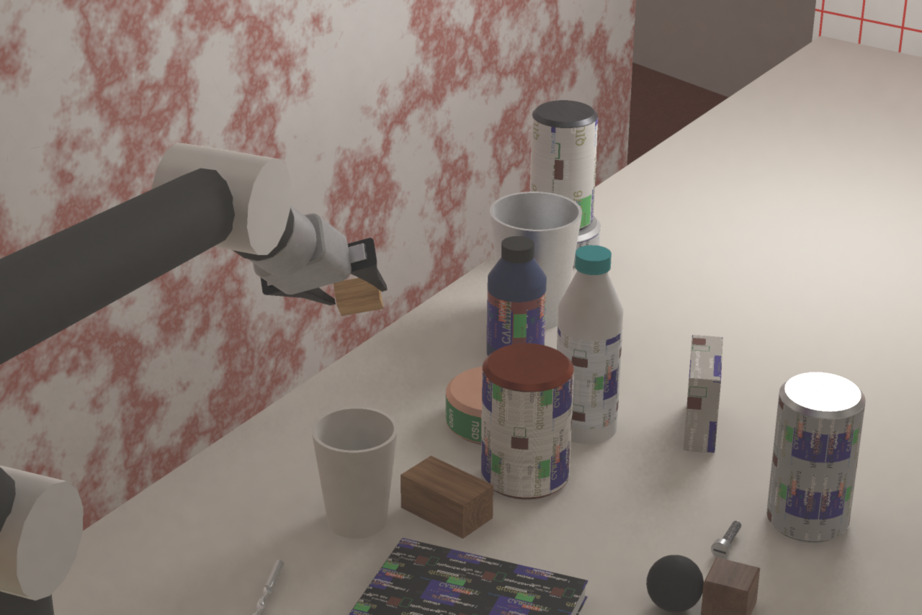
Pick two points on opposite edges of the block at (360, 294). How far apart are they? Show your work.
Physical size ~ 4.0 cm
Endpoints: (336, 299), (381, 291)
Apparent size = sqrt((381 - 336)**2 + (299 - 291)**2) = 46 px
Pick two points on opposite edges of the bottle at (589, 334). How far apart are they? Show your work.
Physical size ~ 17.6 cm
Endpoints: (584, 443), (594, 244)
Apparent size = sqrt((594 - 584)**2 + (443 - 244)**2) = 199 px
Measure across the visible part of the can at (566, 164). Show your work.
Physical size ~ 6.4 cm
Endpoints: (531, 163), (595, 166)
Apparent size = sqrt((595 - 531)**2 + (166 - 163)**2) = 64 px
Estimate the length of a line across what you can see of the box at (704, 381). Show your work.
Physical size ~ 10.1 cm
Endpoints: (699, 451), (708, 336)
Apparent size = sqrt((708 - 699)**2 + (451 - 336)**2) = 115 px
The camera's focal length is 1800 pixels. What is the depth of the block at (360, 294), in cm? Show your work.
Depth = focal length * physical size / apparent size = 1800 * 4.0 / 46 = 156.5 cm
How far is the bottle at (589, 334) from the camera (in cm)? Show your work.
Depth = focal length * physical size / apparent size = 1800 * 17.6 / 199 = 159.2 cm
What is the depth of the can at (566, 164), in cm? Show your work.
Depth = focal length * physical size / apparent size = 1800 * 6.4 / 64 = 180.0 cm
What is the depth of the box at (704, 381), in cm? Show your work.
Depth = focal length * physical size / apparent size = 1800 * 10.1 / 115 = 158.1 cm
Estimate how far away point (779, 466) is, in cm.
141.1
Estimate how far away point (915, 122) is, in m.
2.195
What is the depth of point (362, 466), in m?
1.386
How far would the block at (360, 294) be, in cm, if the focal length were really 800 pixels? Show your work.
Depth = focal length * physical size / apparent size = 800 * 4.0 / 46 = 69.6 cm
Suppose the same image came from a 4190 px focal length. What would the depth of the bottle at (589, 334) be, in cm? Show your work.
Depth = focal length * physical size / apparent size = 4190 * 17.6 / 199 = 370.6 cm
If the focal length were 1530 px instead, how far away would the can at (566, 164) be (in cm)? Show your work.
Depth = focal length * physical size / apparent size = 1530 * 6.4 / 64 = 153.0 cm
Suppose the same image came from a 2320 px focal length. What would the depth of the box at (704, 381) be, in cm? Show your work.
Depth = focal length * physical size / apparent size = 2320 * 10.1 / 115 = 203.8 cm
